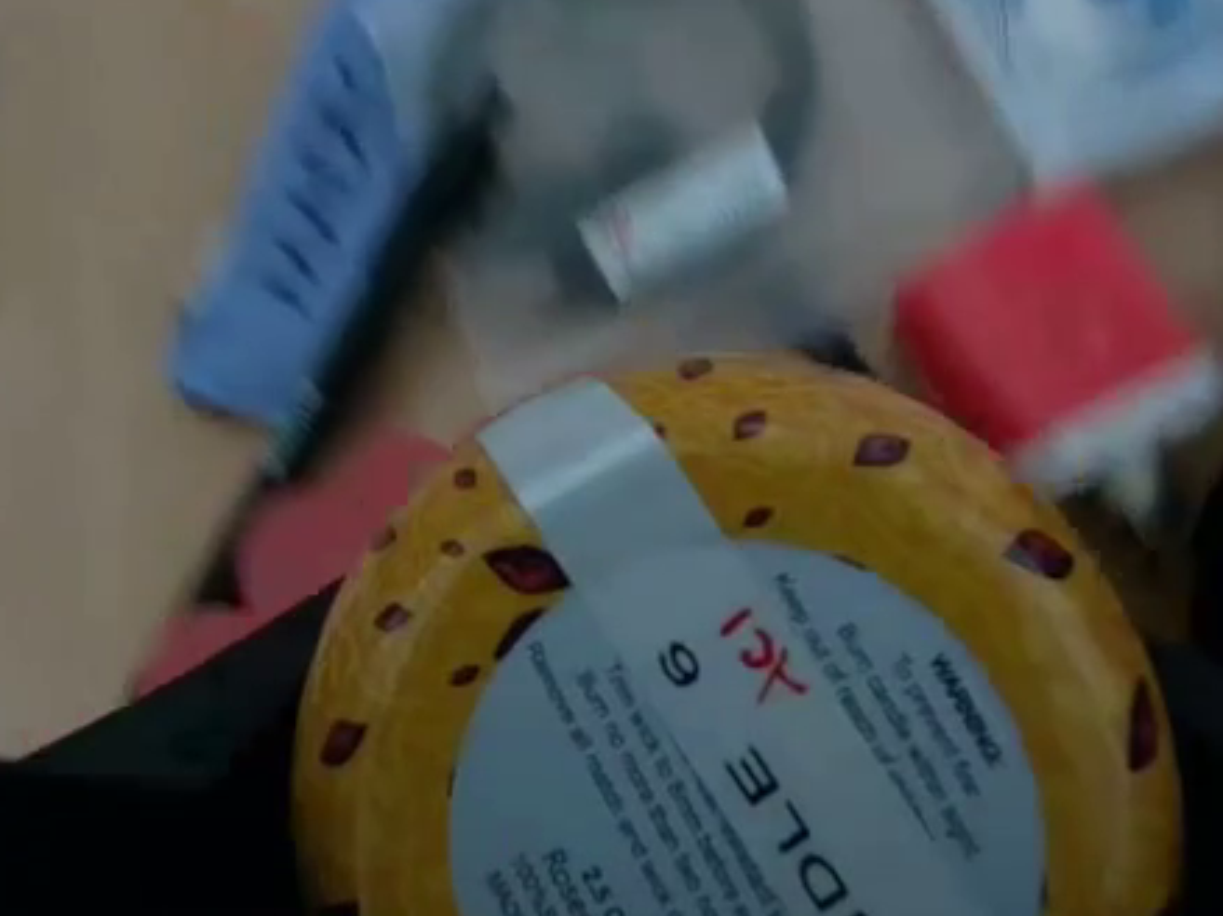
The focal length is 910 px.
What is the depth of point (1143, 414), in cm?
12.6
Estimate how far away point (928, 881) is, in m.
0.054
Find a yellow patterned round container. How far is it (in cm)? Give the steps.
Pixel: (727, 680)
Opposite edges: (319, 640), (1140, 640)
Size in the image = 1140 − 319 = 821 px
Real size ≈ 5.5 cm
Distance from the camera = focal length × real size / size in the image = 910 × 5.5 / 821 = 6.1 cm
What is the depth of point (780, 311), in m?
0.162
